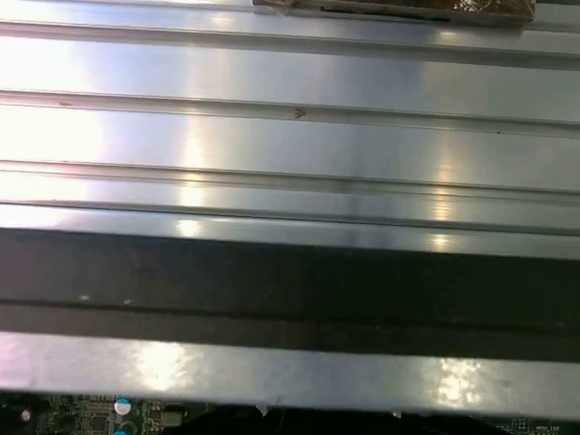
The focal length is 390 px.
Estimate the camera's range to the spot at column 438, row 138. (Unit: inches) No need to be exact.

The spot at column 438, row 138 sits about 9 in away.

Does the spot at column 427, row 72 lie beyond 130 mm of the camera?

yes

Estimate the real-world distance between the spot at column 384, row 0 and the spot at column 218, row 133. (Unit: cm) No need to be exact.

Around 12 cm, point to point.

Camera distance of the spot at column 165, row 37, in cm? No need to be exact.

The spot at column 165, row 37 sits about 23 cm away.

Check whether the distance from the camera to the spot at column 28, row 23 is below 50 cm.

yes

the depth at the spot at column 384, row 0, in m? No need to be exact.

Roughly 0.22 m.

